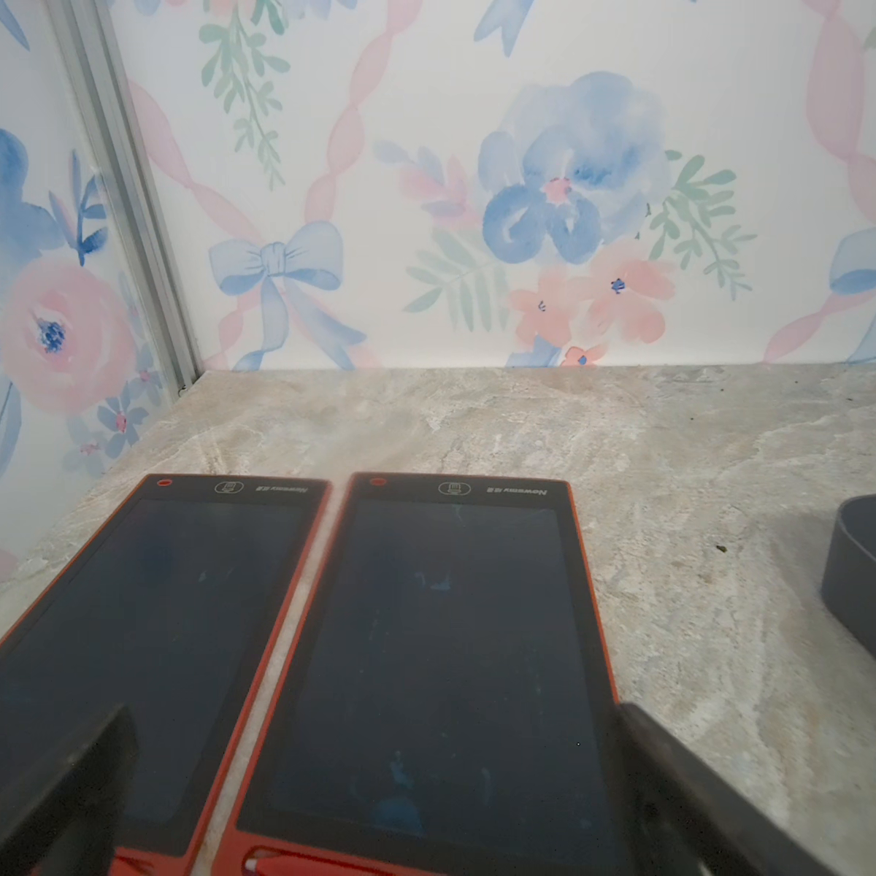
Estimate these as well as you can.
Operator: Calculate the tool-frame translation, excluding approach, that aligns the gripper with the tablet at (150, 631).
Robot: left: 0.114 m; down: 0.105 m
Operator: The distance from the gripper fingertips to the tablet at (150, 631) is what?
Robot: 0.198 m
